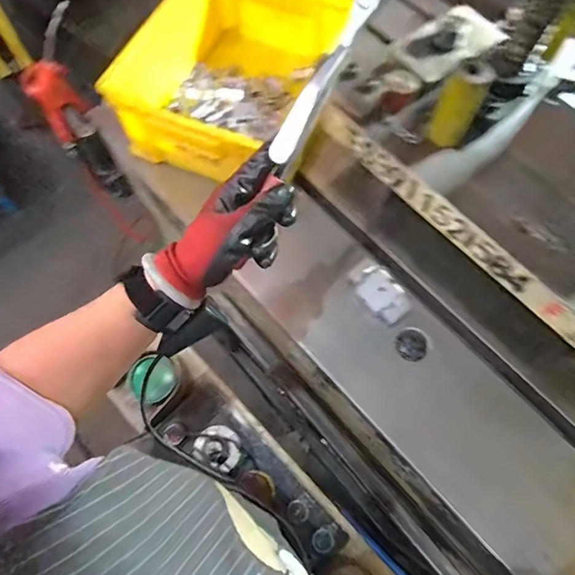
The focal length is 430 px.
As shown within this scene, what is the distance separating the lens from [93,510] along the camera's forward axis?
9.70 inches

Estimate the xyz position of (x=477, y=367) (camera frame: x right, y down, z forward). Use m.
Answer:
(0.246, 0.105, 0.551)

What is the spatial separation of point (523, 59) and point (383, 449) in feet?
1.710

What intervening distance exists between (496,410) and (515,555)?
16.0 centimetres

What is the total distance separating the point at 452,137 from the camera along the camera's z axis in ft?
1.710

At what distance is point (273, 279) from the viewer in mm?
620

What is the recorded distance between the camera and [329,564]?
1.854 ft

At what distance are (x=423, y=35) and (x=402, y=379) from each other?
0.472 meters

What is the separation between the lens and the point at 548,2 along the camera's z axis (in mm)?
460

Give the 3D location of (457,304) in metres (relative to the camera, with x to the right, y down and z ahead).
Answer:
(0.266, 0.027, 0.668)

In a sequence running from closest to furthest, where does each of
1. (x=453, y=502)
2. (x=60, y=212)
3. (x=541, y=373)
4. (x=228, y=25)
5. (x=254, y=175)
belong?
(x=254, y=175) < (x=453, y=502) < (x=541, y=373) < (x=228, y=25) < (x=60, y=212)

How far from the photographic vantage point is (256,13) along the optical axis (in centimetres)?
78.1

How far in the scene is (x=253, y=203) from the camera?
358 mm

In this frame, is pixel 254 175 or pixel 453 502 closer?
pixel 254 175

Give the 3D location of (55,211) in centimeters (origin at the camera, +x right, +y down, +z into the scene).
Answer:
(-93.6, -30.6, 177.5)

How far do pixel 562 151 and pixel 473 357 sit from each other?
0.855 feet

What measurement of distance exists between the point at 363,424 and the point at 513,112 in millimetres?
451

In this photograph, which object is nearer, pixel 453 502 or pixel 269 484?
pixel 453 502

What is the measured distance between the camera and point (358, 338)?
1.967ft

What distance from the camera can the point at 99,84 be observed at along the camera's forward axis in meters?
0.591

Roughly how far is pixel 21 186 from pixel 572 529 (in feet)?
6.304

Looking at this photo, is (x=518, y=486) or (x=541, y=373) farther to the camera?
(x=541, y=373)

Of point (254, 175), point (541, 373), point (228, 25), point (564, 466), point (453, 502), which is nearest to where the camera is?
point (254, 175)
